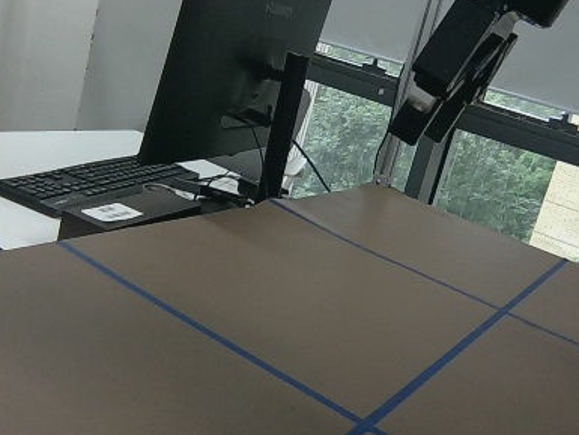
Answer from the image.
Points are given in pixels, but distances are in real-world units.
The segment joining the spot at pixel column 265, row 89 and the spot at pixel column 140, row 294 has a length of 64.8 cm.
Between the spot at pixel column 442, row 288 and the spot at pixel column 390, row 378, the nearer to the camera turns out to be the spot at pixel column 390, row 378.
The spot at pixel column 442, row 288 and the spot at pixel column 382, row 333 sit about 20.9 cm from each other.
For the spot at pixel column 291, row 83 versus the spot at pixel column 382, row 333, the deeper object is the spot at pixel column 291, row 83.
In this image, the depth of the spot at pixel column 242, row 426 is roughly 54.6 cm.
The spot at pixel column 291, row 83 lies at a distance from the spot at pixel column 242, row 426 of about 75.4 cm.
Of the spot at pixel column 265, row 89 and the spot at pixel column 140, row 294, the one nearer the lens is the spot at pixel column 140, row 294.
